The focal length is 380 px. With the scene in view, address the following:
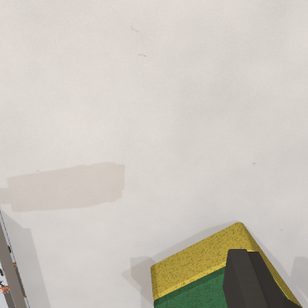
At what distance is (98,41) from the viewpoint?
167 mm

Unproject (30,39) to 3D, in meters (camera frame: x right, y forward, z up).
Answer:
(-0.054, 0.164, 0.050)

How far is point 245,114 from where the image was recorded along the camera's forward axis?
0.628 ft

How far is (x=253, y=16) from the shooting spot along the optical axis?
168 mm

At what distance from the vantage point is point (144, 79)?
0.18 m

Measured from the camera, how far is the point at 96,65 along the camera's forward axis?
17.3 cm

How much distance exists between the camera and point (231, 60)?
177mm

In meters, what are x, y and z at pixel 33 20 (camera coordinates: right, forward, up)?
(-0.052, 0.160, 0.057)

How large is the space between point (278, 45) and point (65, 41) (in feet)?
0.31

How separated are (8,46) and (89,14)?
0.04 m

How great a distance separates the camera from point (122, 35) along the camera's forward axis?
16.7 cm

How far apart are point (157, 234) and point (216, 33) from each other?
4.69 inches

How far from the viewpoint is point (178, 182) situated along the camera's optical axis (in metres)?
0.21

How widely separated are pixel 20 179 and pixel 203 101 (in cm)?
10.4

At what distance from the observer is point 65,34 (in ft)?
0.54

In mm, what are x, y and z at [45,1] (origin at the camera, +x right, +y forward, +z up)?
(-45, 157, 63)
